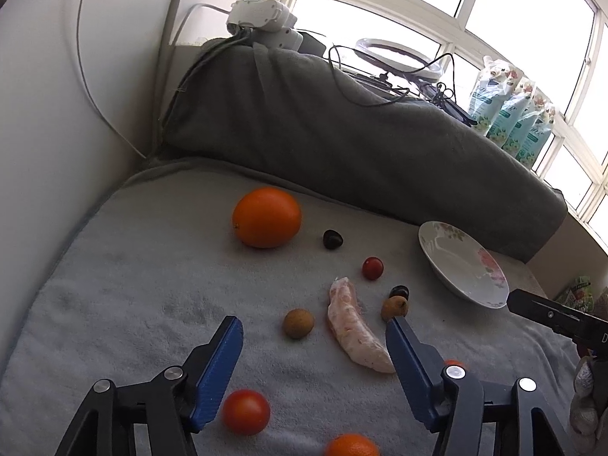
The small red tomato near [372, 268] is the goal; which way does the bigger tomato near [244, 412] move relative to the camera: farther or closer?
farther
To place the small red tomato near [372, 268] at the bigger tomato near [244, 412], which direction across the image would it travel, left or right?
left
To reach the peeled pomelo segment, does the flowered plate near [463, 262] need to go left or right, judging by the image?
left
